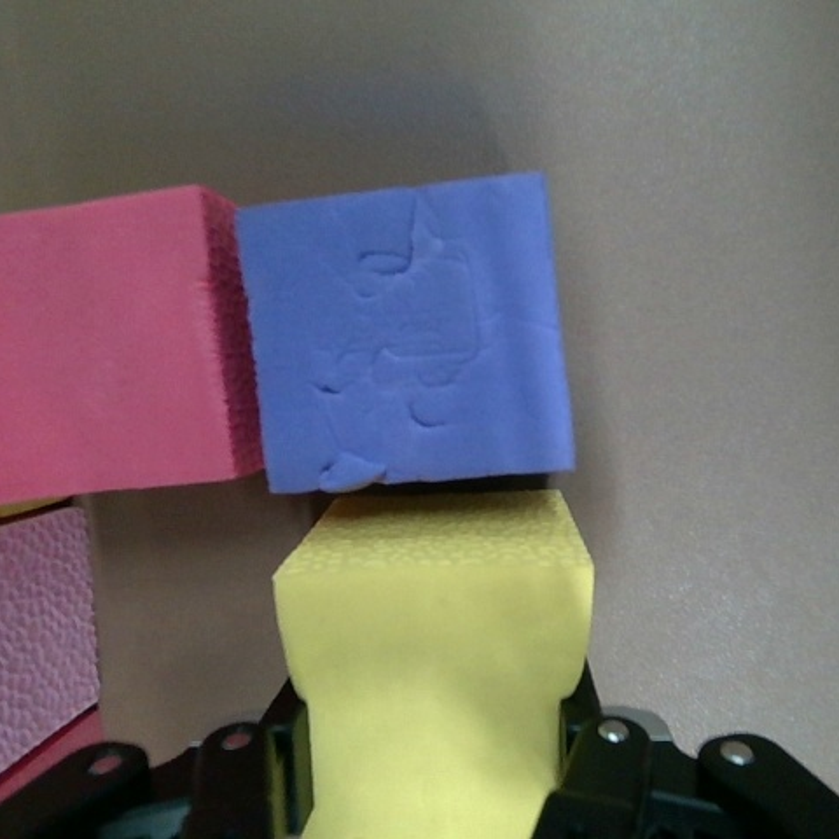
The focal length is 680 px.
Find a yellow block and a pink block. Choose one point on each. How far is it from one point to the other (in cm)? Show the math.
Yellow block: at (434, 612), depth ≈ 12.6 cm
Pink block: at (104, 357), depth ≈ 13.9 cm
Offset across the image ≈ 8.5 cm
Depth offset = 13.9 - 12.6 = 1.3 cm
Straight-line distance = sqrt(offset across the image^2 + depth offset^2) = sqrt(8.5^2 + 1.3^2) = 8.6 cm
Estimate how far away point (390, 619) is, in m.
0.126
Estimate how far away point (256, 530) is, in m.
0.201
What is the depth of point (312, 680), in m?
0.128
